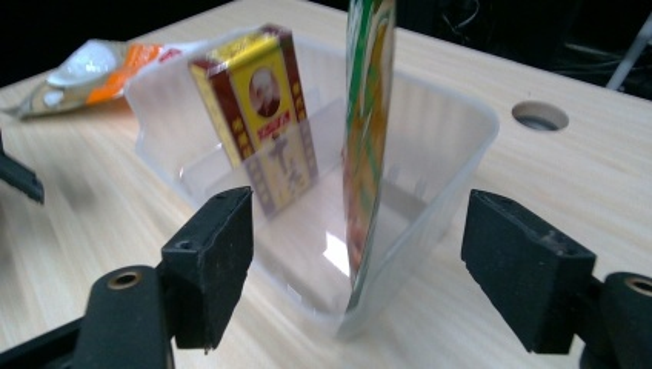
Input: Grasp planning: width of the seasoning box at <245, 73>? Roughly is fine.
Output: Probably around 6cm.
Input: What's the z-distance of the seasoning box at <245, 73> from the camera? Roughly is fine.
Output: The camera is 18cm from the seasoning box at <245, 73>.
